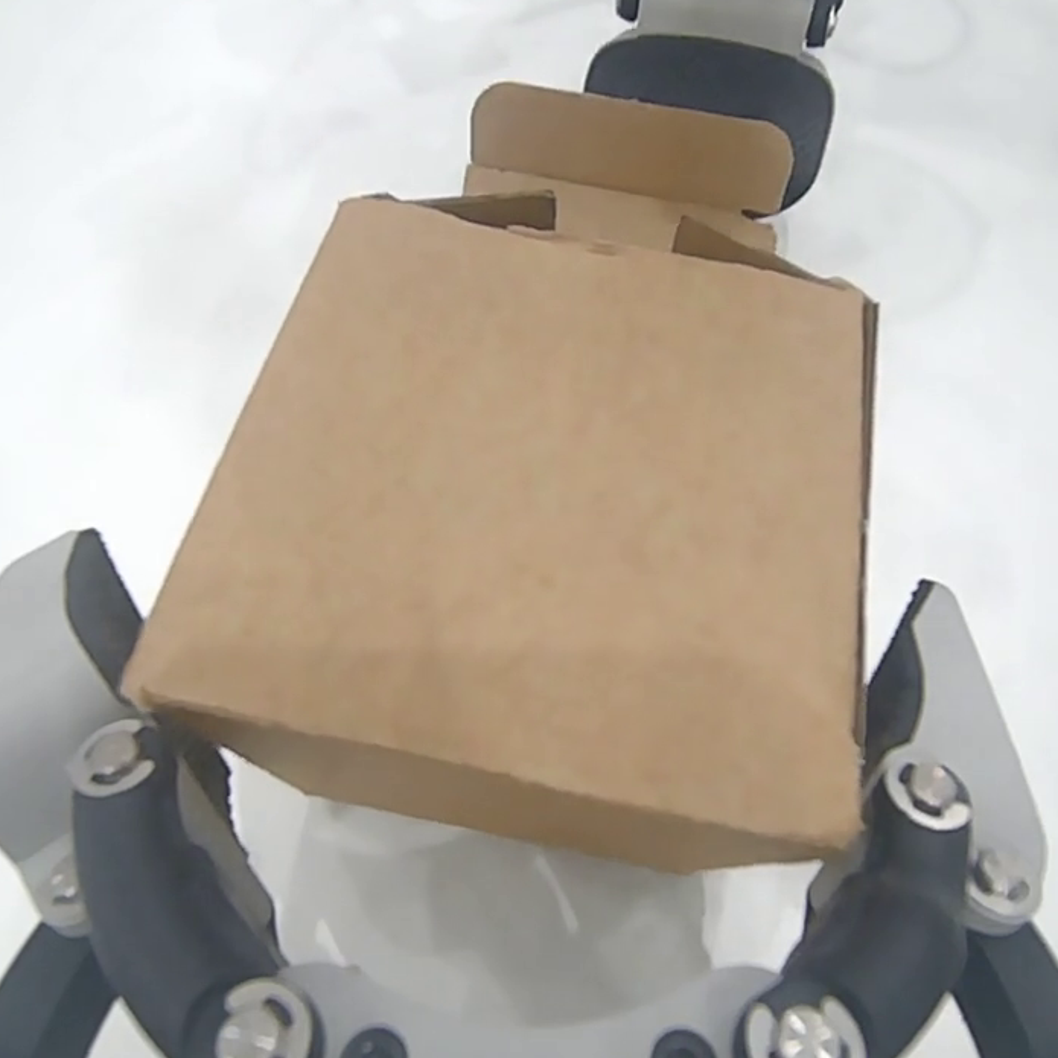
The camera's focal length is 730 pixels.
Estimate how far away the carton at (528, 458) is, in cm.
9.2
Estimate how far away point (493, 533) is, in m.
0.084
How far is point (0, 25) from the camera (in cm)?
25.7
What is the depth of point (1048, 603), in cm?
17.2
